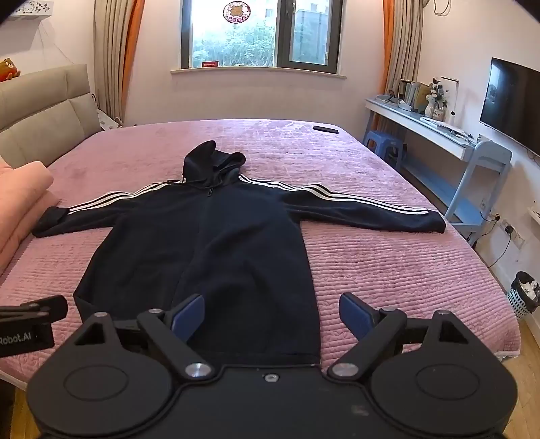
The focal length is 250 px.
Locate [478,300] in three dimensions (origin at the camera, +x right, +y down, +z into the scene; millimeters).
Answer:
(495, 153, 448)

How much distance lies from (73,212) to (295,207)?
72.3 cm

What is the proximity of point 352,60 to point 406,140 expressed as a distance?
101.4cm

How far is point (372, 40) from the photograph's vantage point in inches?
71.34

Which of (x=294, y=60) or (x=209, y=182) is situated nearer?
(x=209, y=182)

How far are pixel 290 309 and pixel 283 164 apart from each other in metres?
0.662

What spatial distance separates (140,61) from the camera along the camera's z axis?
5.569 feet

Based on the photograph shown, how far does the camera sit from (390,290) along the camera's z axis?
1.591 ft

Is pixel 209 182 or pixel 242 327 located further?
pixel 209 182

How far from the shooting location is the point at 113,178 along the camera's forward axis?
82.3cm

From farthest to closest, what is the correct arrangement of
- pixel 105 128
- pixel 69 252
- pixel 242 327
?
pixel 105 128 → pixel 69 252 → pixel 242 327

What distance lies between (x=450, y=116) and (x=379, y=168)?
146.5cm

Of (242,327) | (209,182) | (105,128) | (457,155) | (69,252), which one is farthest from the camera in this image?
(105,128)

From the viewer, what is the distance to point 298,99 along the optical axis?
2.138m

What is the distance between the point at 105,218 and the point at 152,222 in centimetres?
16.5

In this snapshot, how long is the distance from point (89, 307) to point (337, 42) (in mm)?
2745

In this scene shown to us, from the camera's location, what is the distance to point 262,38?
183.7 cm

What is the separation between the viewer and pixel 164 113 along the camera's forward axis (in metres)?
2.052

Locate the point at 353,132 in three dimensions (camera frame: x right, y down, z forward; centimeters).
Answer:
(81.4, -108.7, 235.6)

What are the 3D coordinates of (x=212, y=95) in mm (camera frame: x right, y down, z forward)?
(-581, -1325, 2026)

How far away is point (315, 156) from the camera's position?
1.037 metres

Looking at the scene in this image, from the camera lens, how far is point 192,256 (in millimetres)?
524

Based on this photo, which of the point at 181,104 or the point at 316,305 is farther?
the point at 181,104
